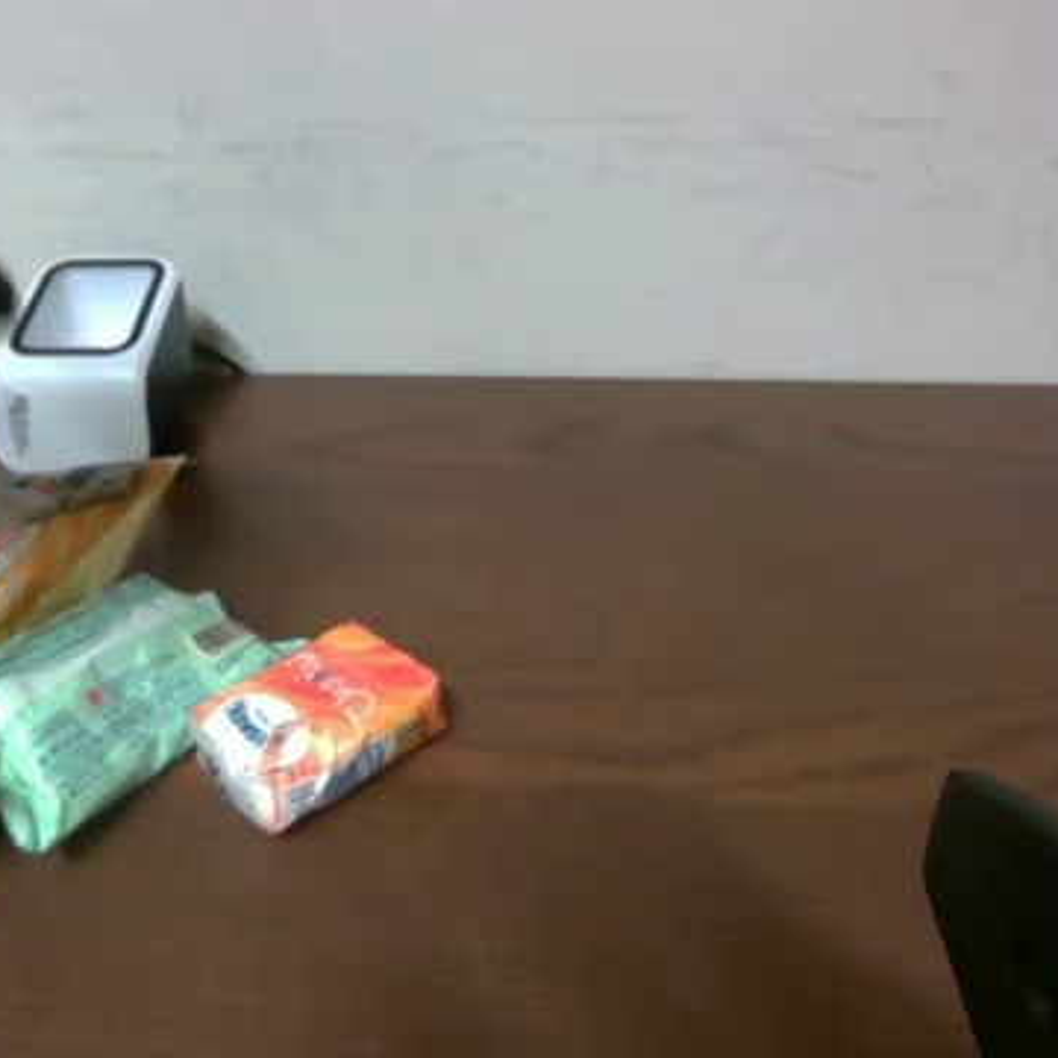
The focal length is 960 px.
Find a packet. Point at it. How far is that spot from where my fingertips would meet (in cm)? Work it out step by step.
Where the fingertips would meet: pixel (421, 875), depth: about 9.5 cm
Packet: pixel (304, 730), depth: about 30.0 cm
Forward = object depth - fingertip depth = 30.0 - 9.5 = 20.5 cm
Right of the fingertips: about -3.7 cm
Down from the fingertips: about 3.0 cm
Straight-line distance = sqrt(forward^2 + right^2 + down^2) = sqrt(20.5^2 + (-3.7)^2 + 3.0^2) = 21.0 cm
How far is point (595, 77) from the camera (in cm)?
51.9
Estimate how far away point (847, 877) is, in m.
0.281
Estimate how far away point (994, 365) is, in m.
0.579
